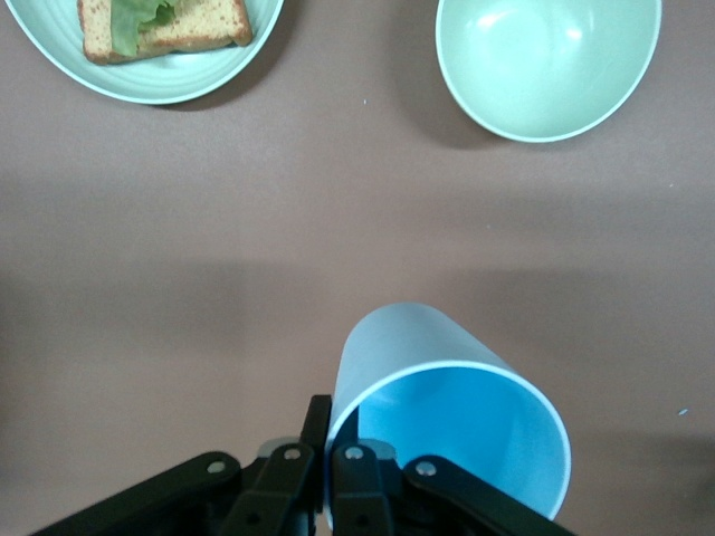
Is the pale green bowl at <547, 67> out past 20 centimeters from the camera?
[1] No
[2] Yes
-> 2
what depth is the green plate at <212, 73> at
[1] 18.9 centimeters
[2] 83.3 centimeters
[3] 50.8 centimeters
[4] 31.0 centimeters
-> 4
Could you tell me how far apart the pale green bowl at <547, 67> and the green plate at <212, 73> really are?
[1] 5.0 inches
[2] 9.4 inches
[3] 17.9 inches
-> 2
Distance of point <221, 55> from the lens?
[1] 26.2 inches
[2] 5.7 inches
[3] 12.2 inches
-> 3
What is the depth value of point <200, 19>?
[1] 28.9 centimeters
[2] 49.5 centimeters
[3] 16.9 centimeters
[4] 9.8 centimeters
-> 1
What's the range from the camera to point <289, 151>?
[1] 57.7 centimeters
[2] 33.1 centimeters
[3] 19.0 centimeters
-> 2
